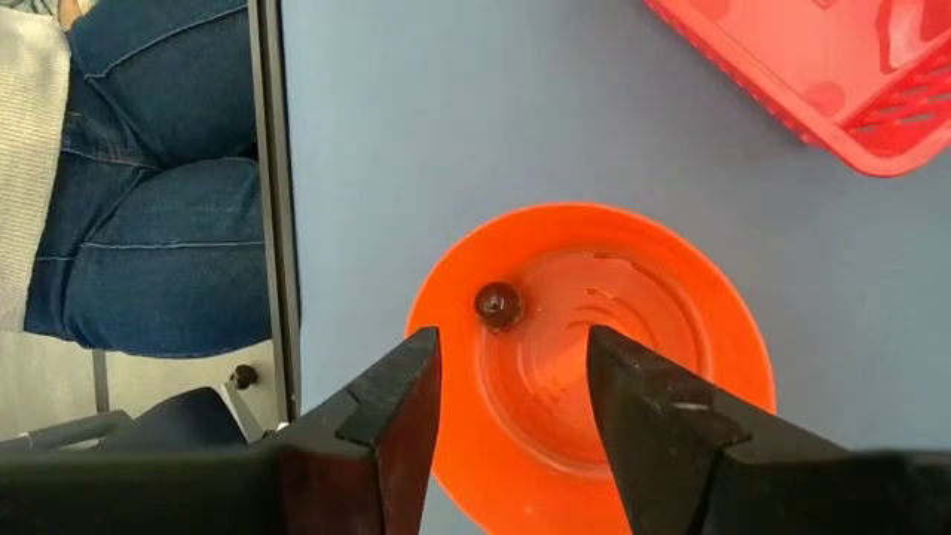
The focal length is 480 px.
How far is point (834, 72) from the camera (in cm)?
15.5
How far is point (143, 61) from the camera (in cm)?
45.7
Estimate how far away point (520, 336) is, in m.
0.201
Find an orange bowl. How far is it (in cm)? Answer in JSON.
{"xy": [653, 297], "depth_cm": 17.9}
